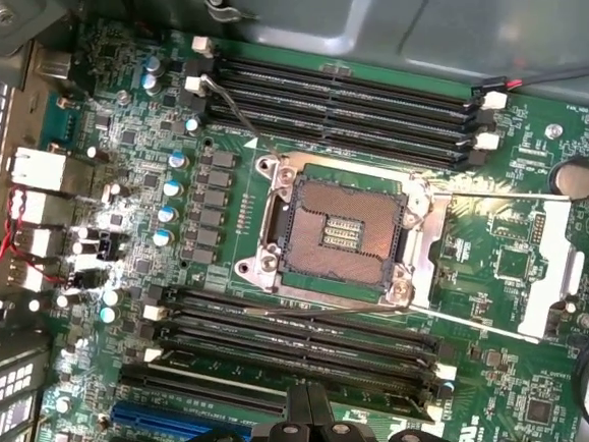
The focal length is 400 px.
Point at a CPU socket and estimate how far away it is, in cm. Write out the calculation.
Location: (331, 231)
Edges: (264, 218), (428, 250)
Size in the image = sqrt((428 - 264)^2 + (250 - 218)^2) = 167 px
Physical size: about 8.6 cm
Depth = focal length * physical size / size in the image = 400 * 8.6 / 167 = 20.6 cm
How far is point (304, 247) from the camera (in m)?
0.212
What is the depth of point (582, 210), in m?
0.210
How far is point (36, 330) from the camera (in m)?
0.217
